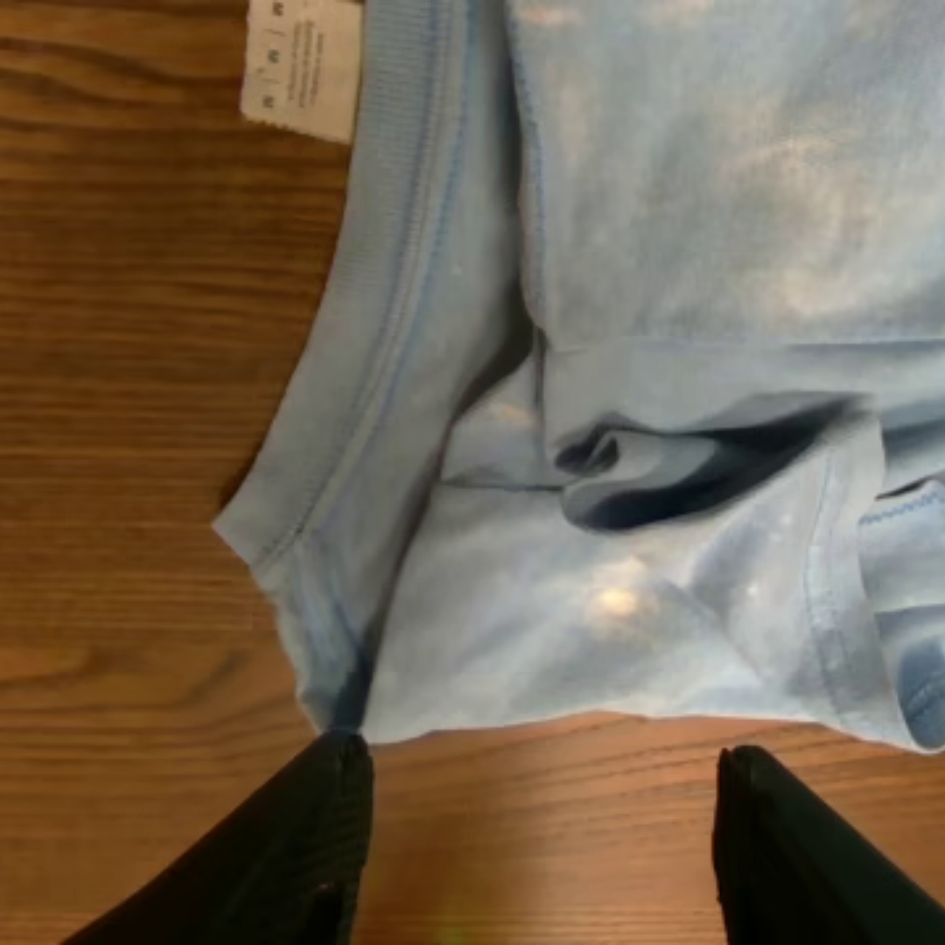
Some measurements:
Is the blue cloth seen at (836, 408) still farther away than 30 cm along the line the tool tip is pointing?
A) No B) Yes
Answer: A
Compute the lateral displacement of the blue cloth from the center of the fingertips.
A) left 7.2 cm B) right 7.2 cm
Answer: B
